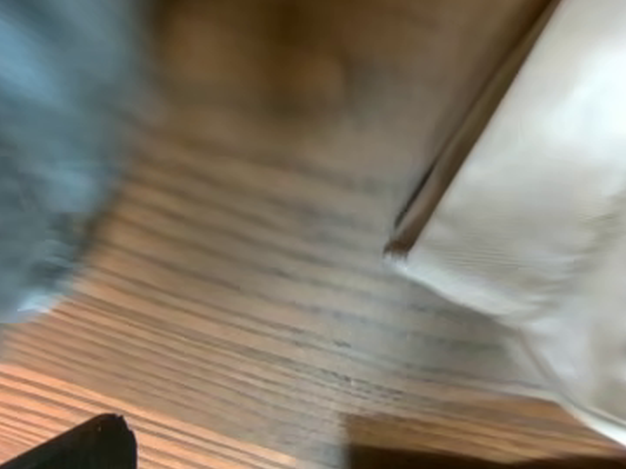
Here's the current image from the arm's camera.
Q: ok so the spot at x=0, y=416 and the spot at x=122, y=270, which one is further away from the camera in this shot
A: the spot at x=0, y=416
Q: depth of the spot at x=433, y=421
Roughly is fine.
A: approximately 0.14 m
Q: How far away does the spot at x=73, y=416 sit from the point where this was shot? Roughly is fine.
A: approximately 0.19 m
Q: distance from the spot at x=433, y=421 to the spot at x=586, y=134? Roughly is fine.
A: approximately 0.08 m
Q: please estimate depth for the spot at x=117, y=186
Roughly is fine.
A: approximately 0.13 m
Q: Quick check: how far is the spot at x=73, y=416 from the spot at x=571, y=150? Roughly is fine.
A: approximately 0.17 m
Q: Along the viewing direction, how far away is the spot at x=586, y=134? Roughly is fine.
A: approximately 0.09 m
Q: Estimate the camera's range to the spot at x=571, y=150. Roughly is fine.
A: approximately 0.09 m
